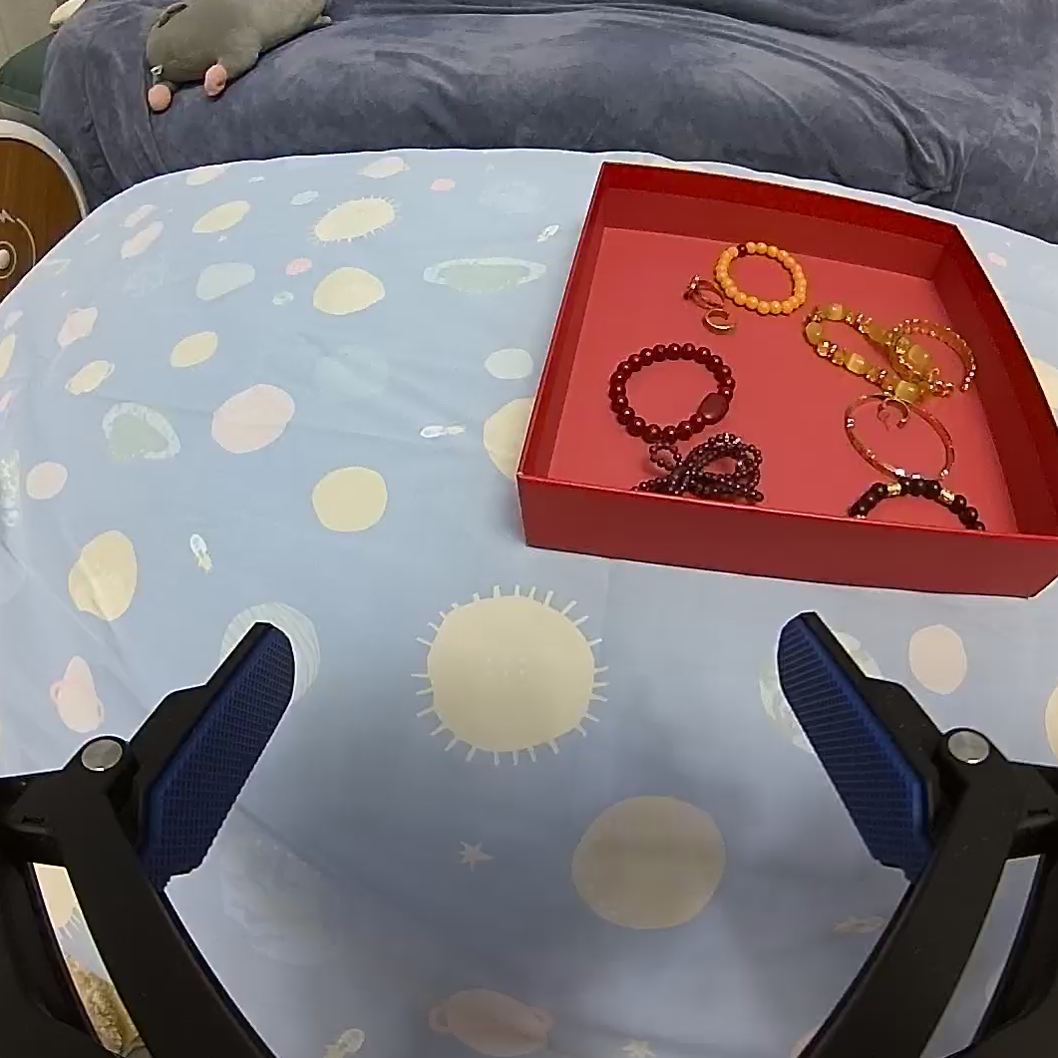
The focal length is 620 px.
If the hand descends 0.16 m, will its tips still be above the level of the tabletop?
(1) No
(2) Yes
(1) No

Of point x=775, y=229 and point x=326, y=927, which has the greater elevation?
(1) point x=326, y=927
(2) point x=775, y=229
(2) point x=775, y=229

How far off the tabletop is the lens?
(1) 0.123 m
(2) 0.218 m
(2) 0.218 m

